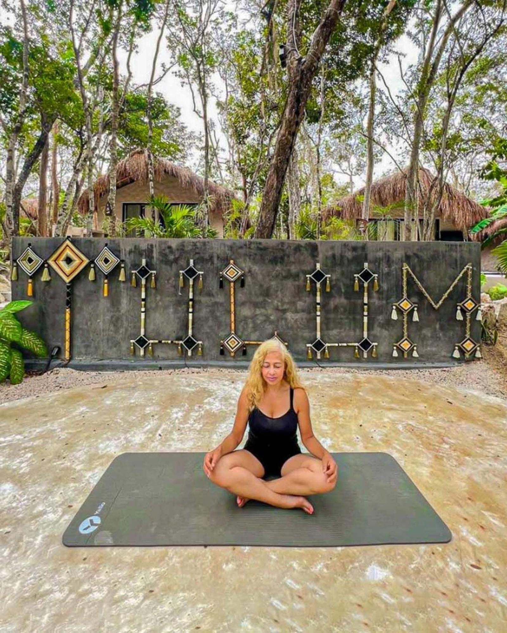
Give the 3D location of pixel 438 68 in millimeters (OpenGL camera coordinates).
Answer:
(3745, 5044, -7836)

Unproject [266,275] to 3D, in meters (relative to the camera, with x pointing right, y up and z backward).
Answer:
(0.16, 0.49, -4.61)

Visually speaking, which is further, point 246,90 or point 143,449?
point 246,90

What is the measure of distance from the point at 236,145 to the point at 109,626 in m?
10.4

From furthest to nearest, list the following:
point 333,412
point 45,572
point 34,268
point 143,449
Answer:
point 34,268 > point 333,412 > point 143,449 > point 45,572

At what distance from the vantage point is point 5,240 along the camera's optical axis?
8984 millimetres

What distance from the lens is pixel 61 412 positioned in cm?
312

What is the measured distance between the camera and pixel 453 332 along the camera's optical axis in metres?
4.65

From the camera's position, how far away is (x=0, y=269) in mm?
8914

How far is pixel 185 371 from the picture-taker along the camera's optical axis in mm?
4410

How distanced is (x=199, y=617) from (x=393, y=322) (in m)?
3.97

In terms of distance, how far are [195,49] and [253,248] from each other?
549 cm

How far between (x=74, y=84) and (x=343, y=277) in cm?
763

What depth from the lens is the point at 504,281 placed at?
9305 millimetres

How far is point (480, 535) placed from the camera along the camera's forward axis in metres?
1.63

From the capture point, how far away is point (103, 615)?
124cm

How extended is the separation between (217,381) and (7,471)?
6.75 feet

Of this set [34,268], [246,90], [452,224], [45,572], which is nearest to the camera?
[45,572]

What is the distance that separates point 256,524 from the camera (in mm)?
1660

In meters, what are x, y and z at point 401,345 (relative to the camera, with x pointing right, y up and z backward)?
(1.77, -0.35, -4.61)

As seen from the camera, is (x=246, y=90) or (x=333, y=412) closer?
(x=333, y=412)

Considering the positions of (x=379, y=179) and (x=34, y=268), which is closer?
(x=34, y=268)

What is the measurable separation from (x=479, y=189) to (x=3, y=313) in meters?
23.2
